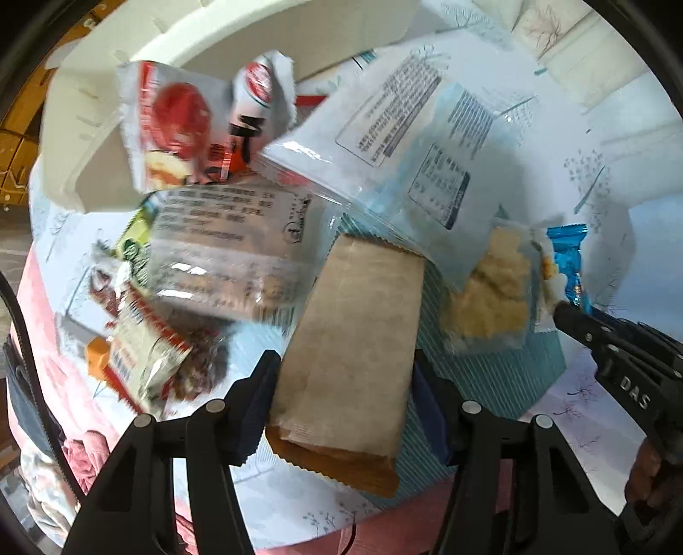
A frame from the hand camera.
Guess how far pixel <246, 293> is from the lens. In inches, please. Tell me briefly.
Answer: I'd say 5.1 in.
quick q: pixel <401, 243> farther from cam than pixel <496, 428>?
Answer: yes
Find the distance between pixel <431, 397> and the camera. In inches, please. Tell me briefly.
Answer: About 3.3 in from the camera.
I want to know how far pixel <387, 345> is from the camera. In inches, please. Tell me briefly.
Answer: About 4.3 in.
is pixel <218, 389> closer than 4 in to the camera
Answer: no
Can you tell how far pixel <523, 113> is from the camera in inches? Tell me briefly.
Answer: 6.4 in.
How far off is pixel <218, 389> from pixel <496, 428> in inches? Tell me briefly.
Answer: Looks like 7.2 in.
